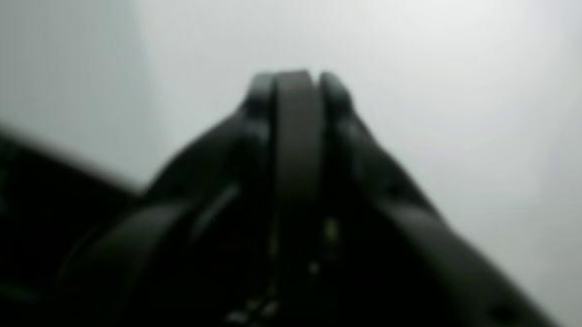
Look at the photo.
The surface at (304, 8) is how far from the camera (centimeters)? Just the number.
19.2
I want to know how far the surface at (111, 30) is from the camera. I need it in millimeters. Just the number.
189
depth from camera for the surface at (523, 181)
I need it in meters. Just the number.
0.185
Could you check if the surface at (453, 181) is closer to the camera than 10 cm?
No.
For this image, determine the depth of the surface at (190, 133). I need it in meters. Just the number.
0.184
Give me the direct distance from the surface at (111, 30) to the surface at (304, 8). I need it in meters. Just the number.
0.069
